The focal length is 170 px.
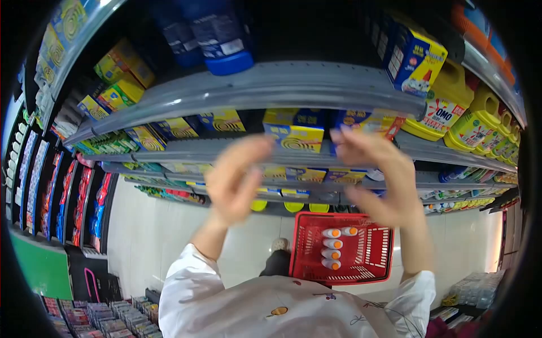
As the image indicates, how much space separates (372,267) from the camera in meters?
0.64

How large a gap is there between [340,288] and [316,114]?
637 mm

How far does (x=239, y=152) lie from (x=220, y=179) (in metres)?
0.04

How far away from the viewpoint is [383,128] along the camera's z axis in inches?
10.81

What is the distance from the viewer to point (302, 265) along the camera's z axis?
709 millimetres

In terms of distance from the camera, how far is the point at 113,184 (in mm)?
1612

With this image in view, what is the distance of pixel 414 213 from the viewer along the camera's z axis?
0.13 meters

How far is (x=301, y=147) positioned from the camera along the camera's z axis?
419mm

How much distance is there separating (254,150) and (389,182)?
0.14 meters

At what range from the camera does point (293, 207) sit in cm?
115.0

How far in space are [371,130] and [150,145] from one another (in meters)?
0.65

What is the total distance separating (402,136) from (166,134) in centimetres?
69.5

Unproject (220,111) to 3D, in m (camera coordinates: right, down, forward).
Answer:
(-0.120, -0.151, 0.421)

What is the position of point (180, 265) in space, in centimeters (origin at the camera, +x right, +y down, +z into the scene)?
(-16.7, 18.6, 26.7)

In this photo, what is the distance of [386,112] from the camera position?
23.9 cm

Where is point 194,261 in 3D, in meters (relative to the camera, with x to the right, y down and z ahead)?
(-0.134, 0.172, 0.271)

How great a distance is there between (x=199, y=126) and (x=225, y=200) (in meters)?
0.38

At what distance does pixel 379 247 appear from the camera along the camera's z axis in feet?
2.08
